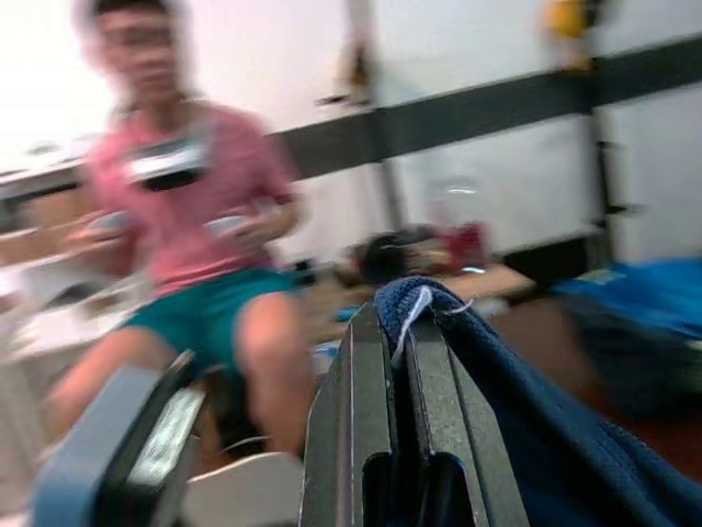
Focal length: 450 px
Tell me the distance from the viewpoint to the surface at (421, 370). 8.0 centimeters
Tell me the distance from the viewpoint to the surface at (162, 40). 92.2 centimeters
Tell me the distance from the viewpoint to the surface at (238, 305). 99.9 centimeters
